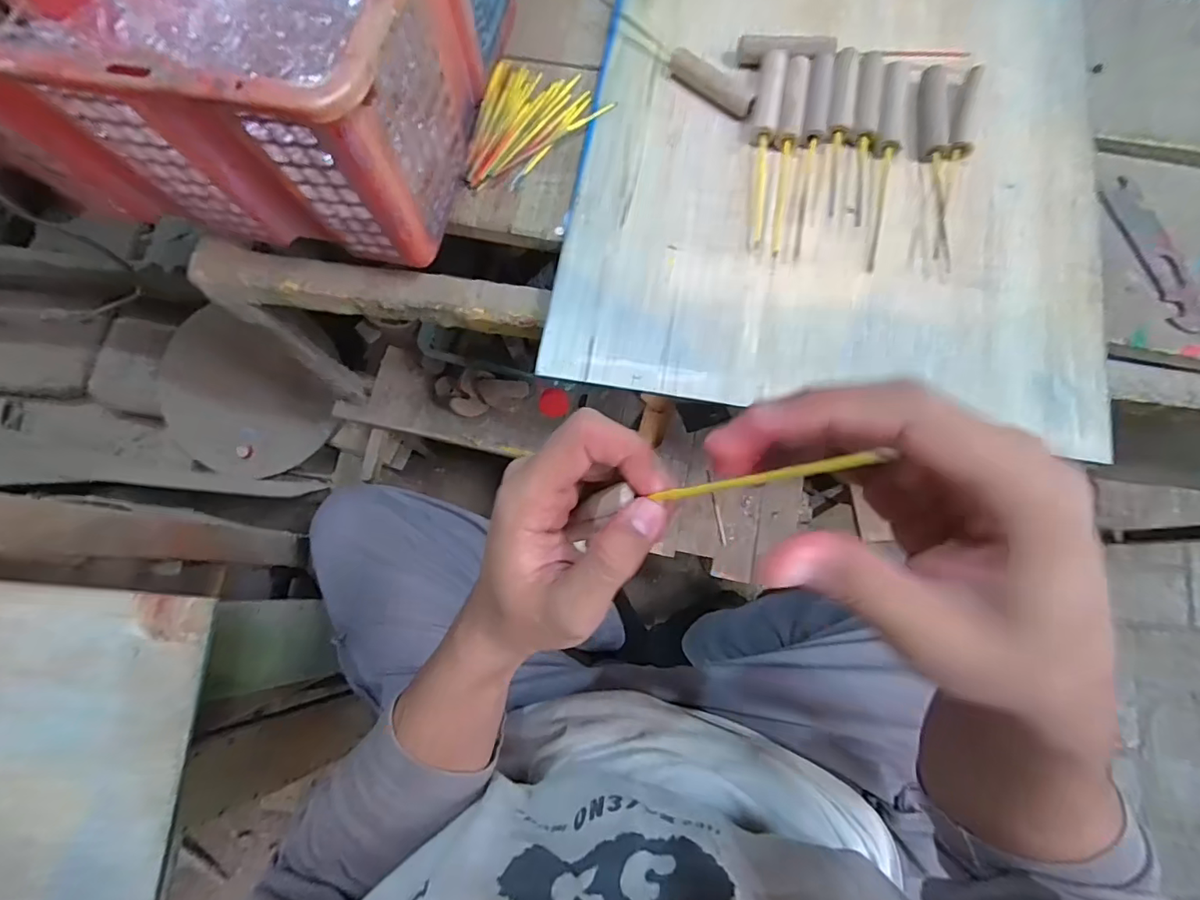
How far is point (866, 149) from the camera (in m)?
0.407
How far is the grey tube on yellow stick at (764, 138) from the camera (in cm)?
41.5
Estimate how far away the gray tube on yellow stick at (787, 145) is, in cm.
41.1
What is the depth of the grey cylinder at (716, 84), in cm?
43.5
